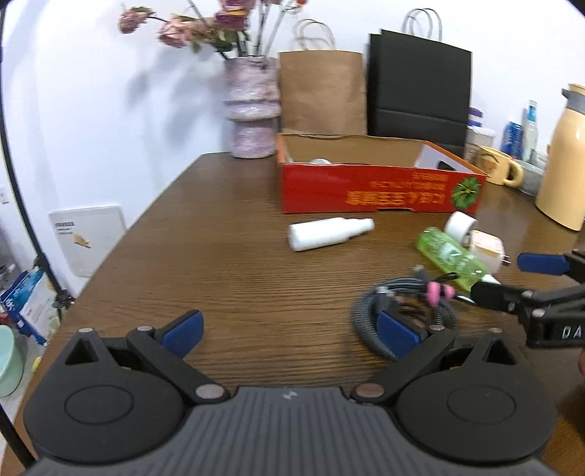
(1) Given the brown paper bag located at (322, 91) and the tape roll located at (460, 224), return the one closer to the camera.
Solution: the tape roll
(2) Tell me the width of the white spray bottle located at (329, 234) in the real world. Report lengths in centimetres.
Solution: 2.9 cm
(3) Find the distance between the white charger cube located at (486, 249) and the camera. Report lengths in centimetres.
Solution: 24.0 cm
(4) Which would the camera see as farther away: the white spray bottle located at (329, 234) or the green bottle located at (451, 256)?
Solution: the white spray bottle
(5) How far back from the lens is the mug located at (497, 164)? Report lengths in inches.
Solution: 20.1 in
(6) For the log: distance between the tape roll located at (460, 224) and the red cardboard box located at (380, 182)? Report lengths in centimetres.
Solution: 12.3 cm
